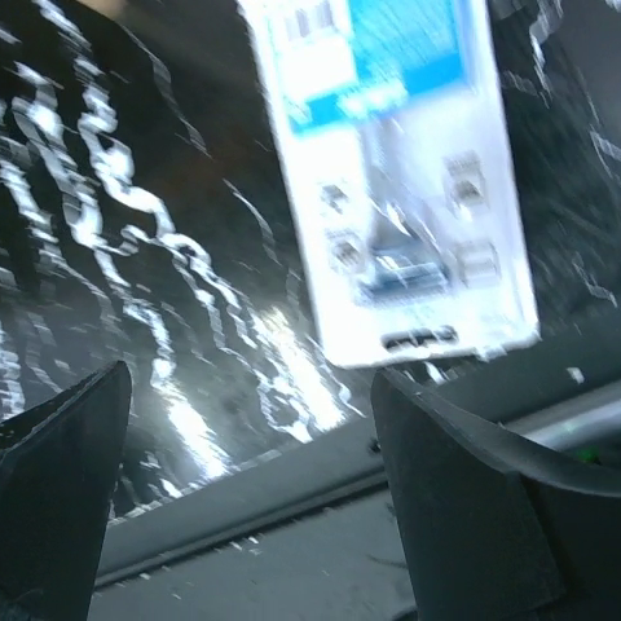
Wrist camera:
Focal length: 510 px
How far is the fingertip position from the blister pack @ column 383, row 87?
15.6 cm
